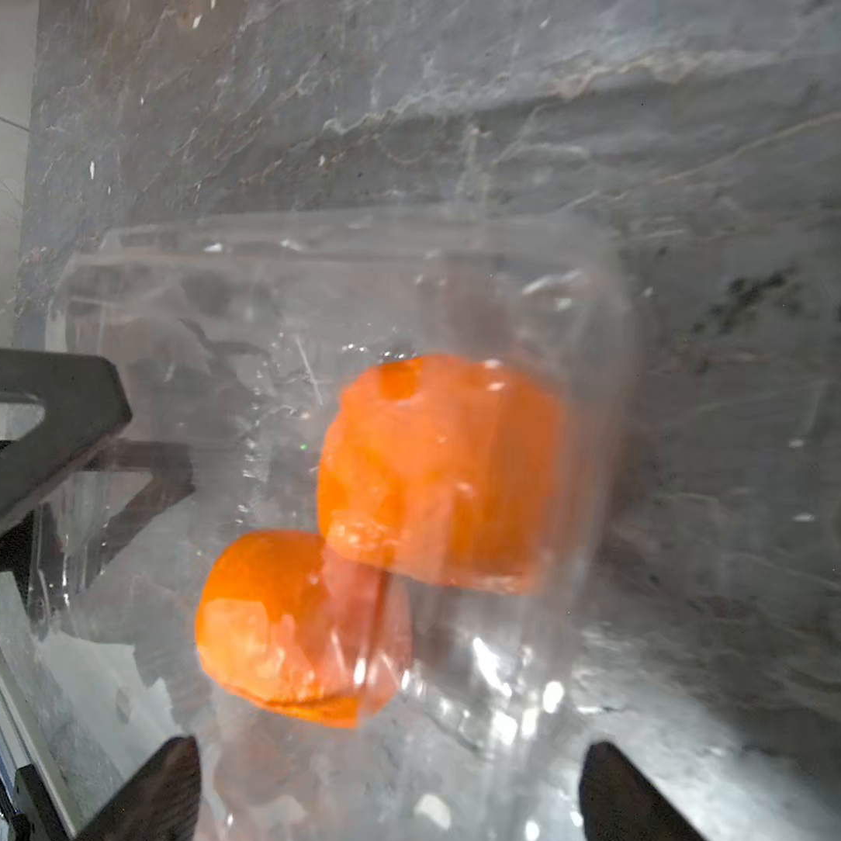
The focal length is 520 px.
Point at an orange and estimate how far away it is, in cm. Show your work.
Location: (301, 615)
Edges: (265, 707), (341, 556)
Size in pixels = √((341 − 265)² + (707 − 556)²) = 169 px
True size ≈ 3.9 cm
Depth = focal length × true size / size in pixels = 520 × 3.9 / 169 = 12.0 cm
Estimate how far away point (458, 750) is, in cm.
14.2
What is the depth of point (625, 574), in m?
0.119
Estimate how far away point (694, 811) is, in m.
0.110
